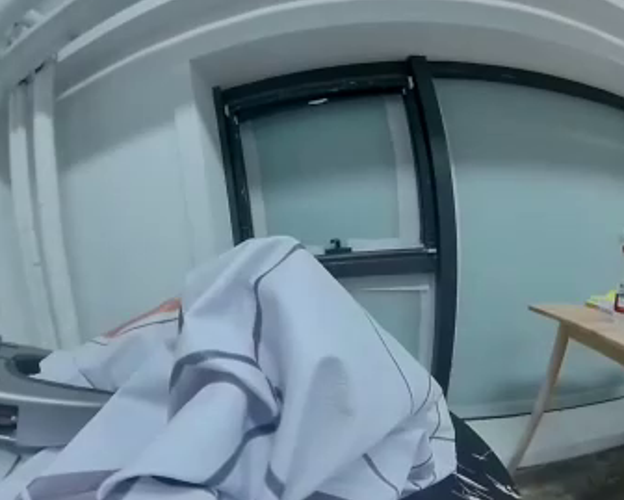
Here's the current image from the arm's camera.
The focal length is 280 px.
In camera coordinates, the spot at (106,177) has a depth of 38.9 in.
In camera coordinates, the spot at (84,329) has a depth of 38.9 in.
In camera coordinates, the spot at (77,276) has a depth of 38.9 in.
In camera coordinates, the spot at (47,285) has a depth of 31.3 in.
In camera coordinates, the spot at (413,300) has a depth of 51.2 in.
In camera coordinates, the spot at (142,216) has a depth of 38.9 in.
